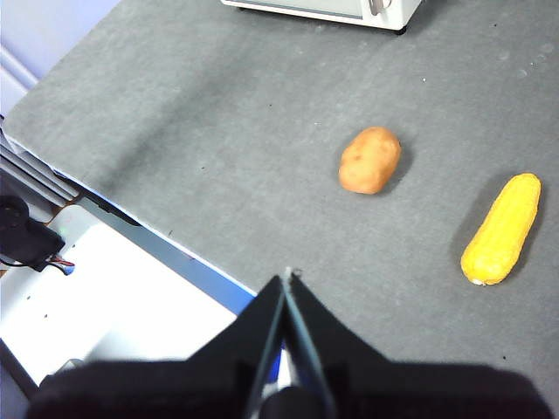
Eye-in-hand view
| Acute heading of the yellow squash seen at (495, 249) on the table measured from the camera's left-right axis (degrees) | 51 |
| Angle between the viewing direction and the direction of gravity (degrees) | 34 |
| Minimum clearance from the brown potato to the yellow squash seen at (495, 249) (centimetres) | 10.8 |
